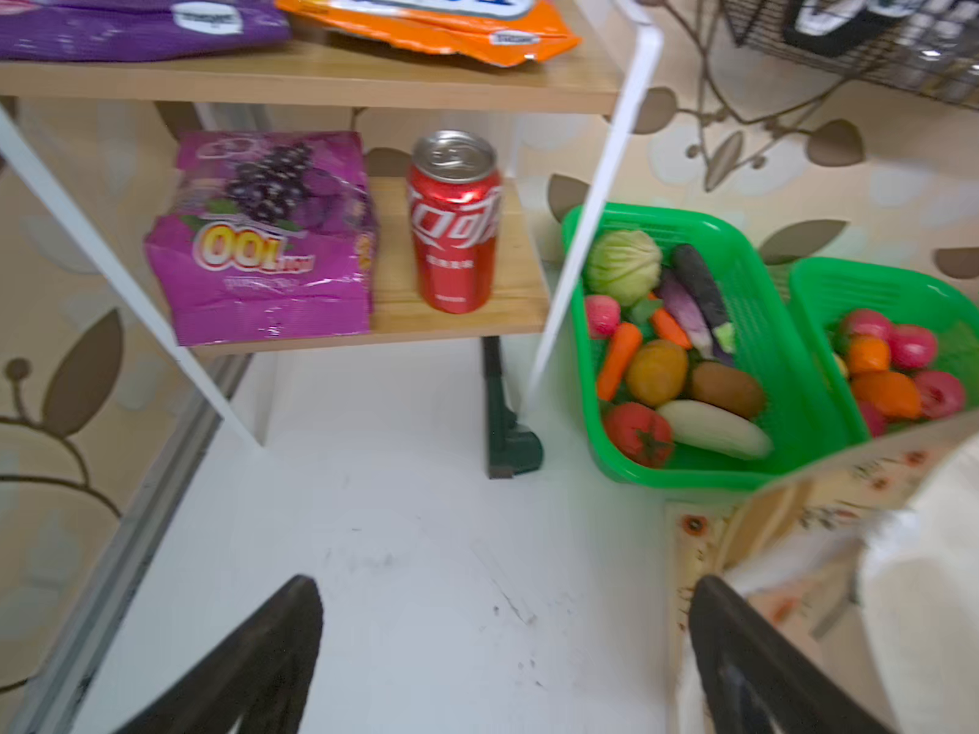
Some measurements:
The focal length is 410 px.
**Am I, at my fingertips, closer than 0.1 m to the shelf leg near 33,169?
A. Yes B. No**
B

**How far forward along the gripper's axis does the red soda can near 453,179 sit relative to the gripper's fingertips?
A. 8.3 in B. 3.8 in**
A

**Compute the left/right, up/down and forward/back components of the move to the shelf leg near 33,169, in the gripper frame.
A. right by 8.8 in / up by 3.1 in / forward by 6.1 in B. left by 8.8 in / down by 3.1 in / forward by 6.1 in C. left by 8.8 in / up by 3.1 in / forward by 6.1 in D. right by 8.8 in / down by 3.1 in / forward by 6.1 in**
C

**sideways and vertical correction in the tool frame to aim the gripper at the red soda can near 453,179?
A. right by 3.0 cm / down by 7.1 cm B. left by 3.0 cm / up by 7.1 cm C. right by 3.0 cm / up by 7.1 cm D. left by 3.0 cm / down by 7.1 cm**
B

